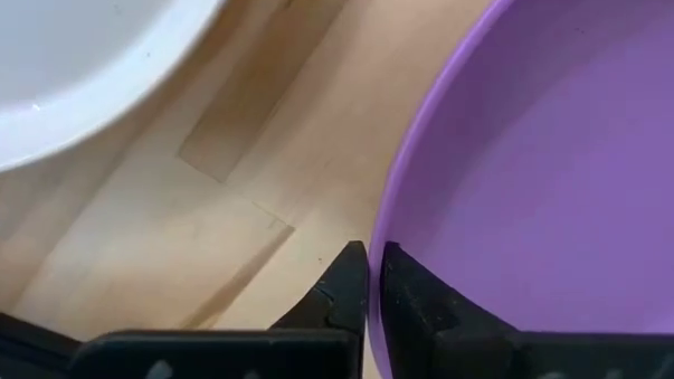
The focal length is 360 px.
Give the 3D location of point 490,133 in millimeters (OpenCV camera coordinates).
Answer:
(45, -16, 106)

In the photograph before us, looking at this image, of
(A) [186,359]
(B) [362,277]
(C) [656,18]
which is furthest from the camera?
(C) [656,18]

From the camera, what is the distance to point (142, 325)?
13.2cm

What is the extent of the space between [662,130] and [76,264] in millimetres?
194

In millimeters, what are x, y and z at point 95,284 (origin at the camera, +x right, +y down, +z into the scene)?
(-82, 32, 122)

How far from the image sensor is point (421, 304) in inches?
2.65

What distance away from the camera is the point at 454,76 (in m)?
0.084

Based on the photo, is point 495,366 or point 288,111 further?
point 288,111

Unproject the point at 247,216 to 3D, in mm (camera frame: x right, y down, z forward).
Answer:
(-29, 9, 118)

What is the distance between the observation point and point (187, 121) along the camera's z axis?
103mm

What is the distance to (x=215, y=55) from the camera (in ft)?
0.318

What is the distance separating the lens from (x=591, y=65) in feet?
0.340

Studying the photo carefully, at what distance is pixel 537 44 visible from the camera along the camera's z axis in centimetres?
9.7

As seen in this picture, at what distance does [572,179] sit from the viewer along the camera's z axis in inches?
4.64

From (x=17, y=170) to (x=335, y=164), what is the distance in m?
0.091

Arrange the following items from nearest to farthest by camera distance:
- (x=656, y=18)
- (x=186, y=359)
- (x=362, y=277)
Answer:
1. (x=186, y=359)
2. (x=362, y=277)
3. (x=656, y=18)

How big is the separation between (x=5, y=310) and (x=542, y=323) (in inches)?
7.61

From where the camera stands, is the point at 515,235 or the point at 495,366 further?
the point at 515,235

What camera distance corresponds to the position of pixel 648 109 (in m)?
0.110

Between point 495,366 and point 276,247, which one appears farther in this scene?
point 276,247

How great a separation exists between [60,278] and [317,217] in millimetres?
88

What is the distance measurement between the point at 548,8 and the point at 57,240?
0.159 m

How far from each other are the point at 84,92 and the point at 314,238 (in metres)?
0.077
